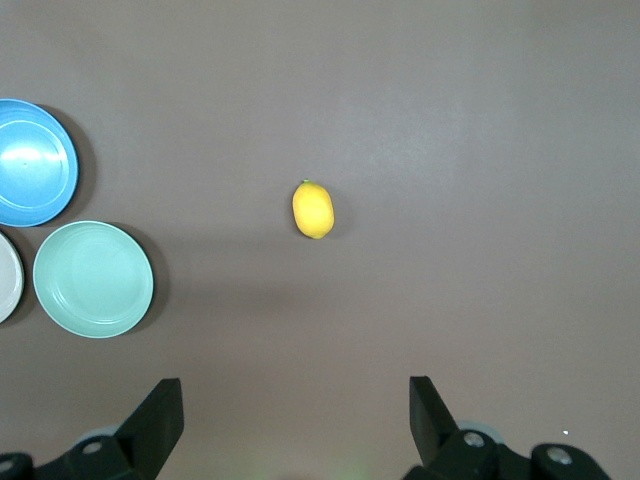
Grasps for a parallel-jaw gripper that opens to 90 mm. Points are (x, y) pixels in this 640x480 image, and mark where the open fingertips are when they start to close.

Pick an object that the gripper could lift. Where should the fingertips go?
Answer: [[288, 215], [338, 204]]

